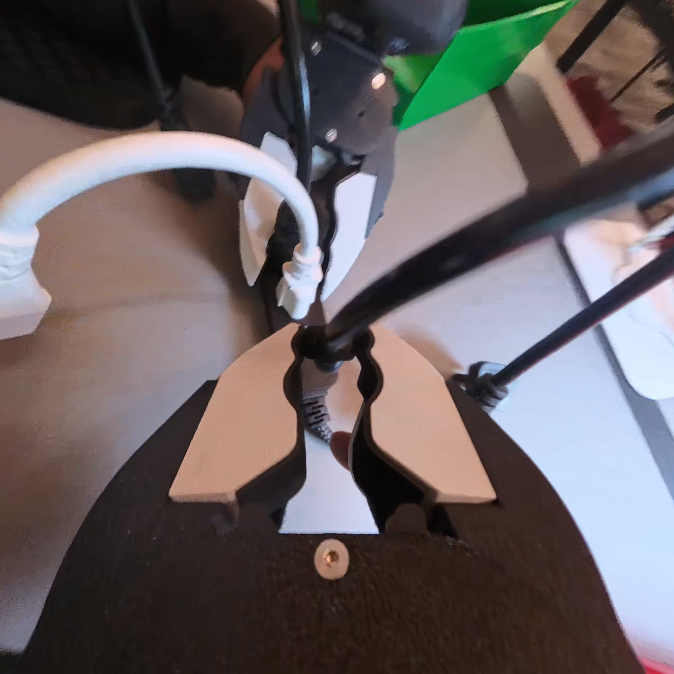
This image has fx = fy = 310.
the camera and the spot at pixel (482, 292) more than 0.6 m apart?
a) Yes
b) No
b) No
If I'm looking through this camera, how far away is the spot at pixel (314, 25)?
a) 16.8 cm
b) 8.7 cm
a) 16.8 cm
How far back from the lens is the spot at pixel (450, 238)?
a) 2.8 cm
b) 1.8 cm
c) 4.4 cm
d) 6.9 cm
d) 6.9 cm
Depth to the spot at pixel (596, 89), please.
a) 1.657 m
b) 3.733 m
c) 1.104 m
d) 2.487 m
a) 1.657 m
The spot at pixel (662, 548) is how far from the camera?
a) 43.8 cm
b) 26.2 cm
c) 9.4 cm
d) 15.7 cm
b) 26.2 cm
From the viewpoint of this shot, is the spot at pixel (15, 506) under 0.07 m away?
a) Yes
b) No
b) No
